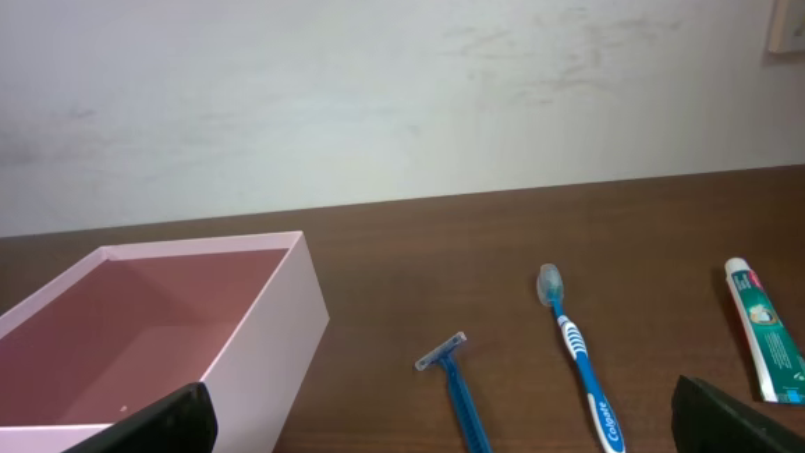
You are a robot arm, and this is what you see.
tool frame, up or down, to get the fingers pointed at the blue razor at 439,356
down
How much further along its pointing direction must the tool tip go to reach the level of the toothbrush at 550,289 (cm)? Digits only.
26.2
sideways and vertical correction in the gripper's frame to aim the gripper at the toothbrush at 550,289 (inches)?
4.0 right and 5.0 down
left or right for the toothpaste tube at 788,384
right
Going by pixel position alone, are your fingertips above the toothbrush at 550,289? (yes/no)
no
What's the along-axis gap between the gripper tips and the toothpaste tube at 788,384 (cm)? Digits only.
14.4
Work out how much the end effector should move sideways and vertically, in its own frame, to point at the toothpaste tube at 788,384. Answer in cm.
22.0 right and 12.3 down
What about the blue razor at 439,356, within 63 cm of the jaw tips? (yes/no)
yes
